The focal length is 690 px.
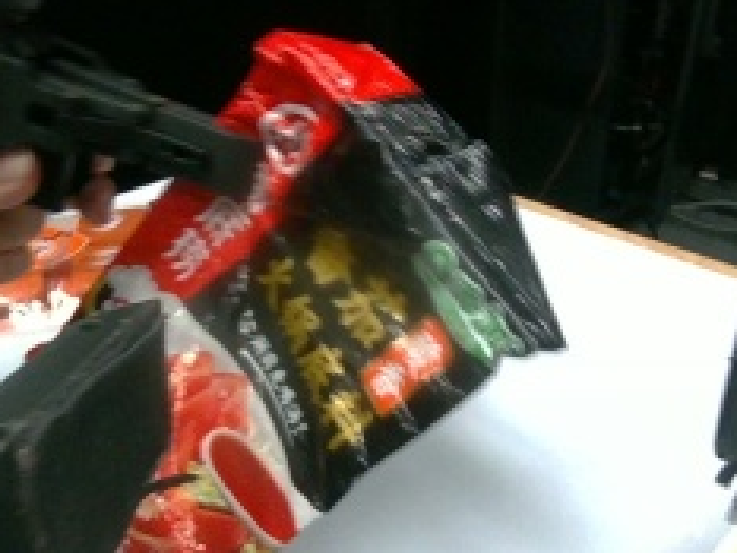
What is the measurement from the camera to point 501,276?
20.6 cm

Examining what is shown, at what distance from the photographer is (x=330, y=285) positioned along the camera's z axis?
0.232m

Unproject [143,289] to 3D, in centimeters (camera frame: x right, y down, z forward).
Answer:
(-9.1, 0.5, 28.0)

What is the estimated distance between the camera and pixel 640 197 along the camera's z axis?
6.172ft

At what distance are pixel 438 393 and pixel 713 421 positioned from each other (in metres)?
0.230

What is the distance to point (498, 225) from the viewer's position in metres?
0.217

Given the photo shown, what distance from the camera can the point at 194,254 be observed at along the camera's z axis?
0.882 feet

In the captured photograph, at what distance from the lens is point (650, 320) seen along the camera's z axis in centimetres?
44.7

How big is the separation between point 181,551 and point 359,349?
0.108 meters

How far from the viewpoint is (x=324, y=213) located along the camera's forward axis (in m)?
0.235

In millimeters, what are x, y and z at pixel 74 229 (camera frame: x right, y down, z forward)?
(-233, -37, 548)

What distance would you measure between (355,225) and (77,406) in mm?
160

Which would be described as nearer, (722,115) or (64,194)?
(64,194)

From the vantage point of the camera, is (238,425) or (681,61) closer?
(238,425)

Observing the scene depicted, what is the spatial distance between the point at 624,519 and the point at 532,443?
60 millimetres

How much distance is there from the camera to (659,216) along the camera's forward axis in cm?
185.5

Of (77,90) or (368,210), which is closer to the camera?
(368,210)

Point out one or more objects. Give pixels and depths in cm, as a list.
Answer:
- packet (368, 323): 22.1 cm
